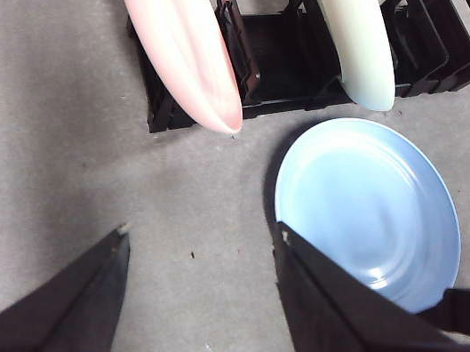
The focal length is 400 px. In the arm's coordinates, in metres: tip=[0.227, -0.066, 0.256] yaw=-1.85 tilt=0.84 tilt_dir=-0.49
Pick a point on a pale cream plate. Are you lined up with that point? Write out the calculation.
Pale cream plate: at (347, 14)
Spot straight below the gripper: (137, 302)
Offset right in the picture ≈ 0.128 m
Offset up in the picture ≈ 0.189 m
Picture right, in the arm's axes = (cos(yaw), sin(yaw)) = (cos(-1.85), sin(-1.85)) = (-0.276, -0.961)
Picture up, in the arm's axes = (-sin(yaw), cos(yaw)) = (0.961, -0.276)
Move = offset right · picture right + offset up · picture up = 0.128 · (-0.276, -0.961) + 0.189 · (0.961, -0.276) = (0.146, -0.175) m
Goal = tip + move = (0.227, -0.066) + (0.146, -0.175) = (0.373, -0.241) m
Distance to move = √(0.146² + (-0.175)²) = 0.228 m
Lined up (within 0.02 m)? 0.228 ≥ 0.02, so no
